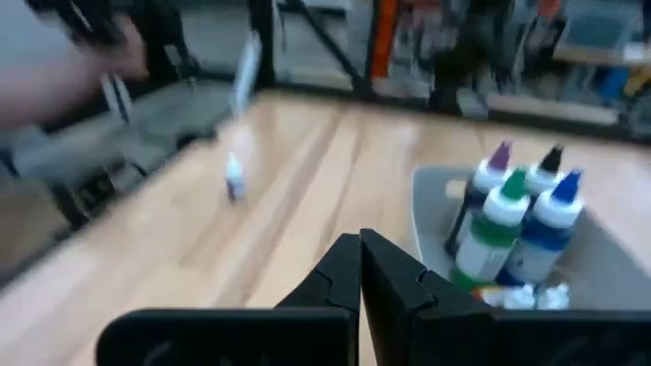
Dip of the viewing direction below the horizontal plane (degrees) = 33
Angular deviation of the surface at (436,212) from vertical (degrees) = 6
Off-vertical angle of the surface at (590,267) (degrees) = 3
